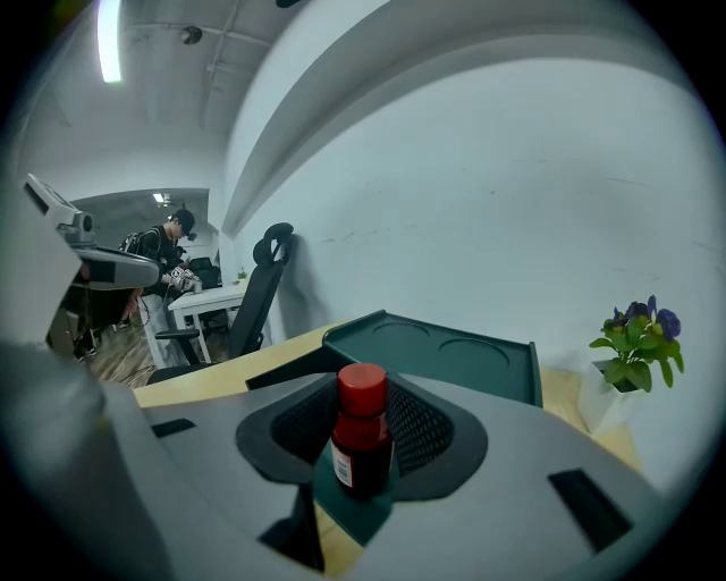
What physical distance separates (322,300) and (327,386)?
1.782ft

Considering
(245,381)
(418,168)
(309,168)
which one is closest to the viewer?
(245,381)

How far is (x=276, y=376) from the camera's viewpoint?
0.181 m

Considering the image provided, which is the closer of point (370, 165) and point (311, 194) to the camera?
point (370, 165)

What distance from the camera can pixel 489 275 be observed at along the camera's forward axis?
26.0 centimetres

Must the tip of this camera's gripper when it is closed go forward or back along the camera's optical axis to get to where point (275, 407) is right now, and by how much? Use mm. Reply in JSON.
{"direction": "back", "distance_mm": 48}

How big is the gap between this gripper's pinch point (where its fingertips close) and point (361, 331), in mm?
158

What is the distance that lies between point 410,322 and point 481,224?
0.214 meters

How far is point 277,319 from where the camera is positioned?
3.360 ft

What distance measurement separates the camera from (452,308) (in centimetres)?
31.5

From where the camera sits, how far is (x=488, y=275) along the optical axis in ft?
0.857

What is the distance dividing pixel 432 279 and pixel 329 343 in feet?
0.771

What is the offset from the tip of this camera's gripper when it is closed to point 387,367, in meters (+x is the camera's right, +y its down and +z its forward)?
(0.034, 0.033, 0.073)

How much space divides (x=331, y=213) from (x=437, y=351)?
19.34 inches

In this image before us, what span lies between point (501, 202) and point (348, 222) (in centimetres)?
37.3

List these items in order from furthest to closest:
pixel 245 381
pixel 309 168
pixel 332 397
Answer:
pixel 309 168
pixel 245 381
pixel 332 397

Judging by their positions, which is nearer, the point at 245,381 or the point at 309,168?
the point at 245,381

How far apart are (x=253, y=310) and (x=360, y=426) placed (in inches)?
21.57

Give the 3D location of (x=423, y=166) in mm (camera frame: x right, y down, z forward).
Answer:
(126, -257, 302)

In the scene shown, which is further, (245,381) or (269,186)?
(269,186)

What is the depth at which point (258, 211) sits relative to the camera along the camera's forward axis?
1.057 m

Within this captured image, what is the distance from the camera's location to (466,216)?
27.0 cm

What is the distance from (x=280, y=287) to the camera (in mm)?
895

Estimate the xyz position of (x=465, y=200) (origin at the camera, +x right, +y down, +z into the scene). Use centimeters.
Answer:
(18.6, -16.2, 26.5)

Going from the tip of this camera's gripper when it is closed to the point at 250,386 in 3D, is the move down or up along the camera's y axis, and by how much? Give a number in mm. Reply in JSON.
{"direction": "down", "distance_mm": 54}

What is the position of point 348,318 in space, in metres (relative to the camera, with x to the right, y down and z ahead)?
(-0.046, 0.092, 0.536)

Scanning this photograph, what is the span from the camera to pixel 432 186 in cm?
30.0
